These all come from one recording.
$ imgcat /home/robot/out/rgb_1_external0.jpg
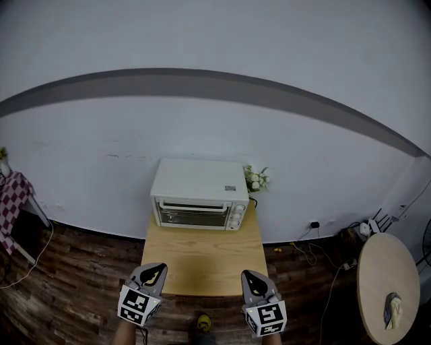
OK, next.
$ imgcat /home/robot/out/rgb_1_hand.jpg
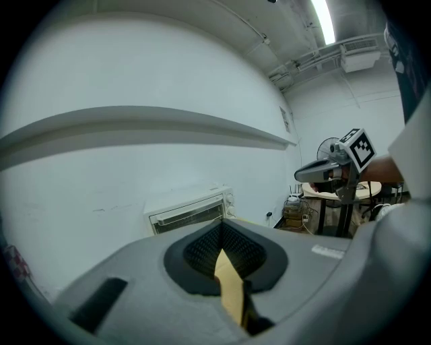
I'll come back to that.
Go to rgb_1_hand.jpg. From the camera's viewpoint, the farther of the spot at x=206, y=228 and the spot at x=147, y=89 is the spot at x=147, y=89.
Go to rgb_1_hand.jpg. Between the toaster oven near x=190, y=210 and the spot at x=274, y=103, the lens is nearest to the toaster oven near x=190, y=210.
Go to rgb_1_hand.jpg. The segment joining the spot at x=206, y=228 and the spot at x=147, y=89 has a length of 27.1 in.
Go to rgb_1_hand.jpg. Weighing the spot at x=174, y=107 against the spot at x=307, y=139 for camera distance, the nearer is the spot at x=174, y=107.
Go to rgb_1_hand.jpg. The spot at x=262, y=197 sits 47.5 in from the camera.
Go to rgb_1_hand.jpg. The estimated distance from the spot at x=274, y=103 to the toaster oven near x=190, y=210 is 79.4 in.
